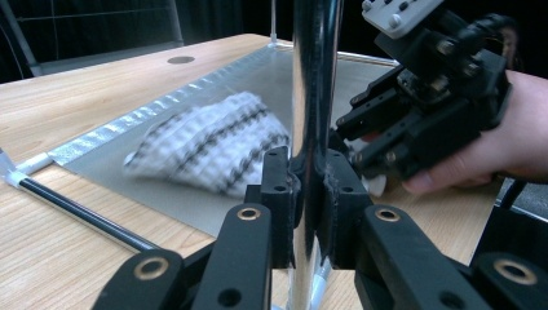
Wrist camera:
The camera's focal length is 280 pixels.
how far apart the silver sheet at column 194, row 97 and the surface at column 434, row 162
I need it in centimetres. 30.9
how far apart the surface at column 79, row 229 and the surface at column 273, row 211
I need it in centimetres. 18.3
how far apart the surface at column 166, row 238 and the surface at column 109, row 80
I need it in centimetres. 36.2
how far apart the surface at column 392, row 221 and the surface at column 145, row 36
I need it in centimetres. 193.6
